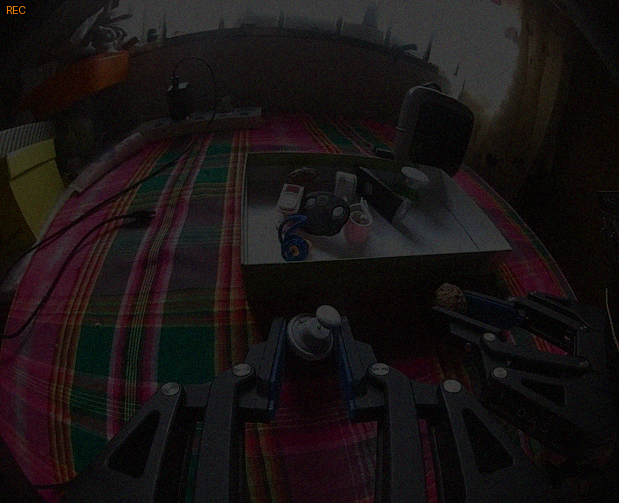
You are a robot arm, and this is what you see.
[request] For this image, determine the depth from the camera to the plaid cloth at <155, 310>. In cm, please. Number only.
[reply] 13.3
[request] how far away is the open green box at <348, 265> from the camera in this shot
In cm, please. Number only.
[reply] 13.3
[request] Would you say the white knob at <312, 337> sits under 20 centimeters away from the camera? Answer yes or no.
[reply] Yes
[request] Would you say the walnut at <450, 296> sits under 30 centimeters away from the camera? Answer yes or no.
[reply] Yes
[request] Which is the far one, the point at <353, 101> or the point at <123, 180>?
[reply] point at <353, 101>
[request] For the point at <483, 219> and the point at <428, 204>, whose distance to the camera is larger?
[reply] point at <428, 204>
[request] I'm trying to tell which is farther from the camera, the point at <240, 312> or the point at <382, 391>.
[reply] point at <240, 312>
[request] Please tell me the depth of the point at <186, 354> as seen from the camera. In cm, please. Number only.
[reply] 11.9
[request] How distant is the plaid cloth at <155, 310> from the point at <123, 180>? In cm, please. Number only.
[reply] 22.1
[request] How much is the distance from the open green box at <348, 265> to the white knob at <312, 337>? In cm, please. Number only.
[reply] 4.8
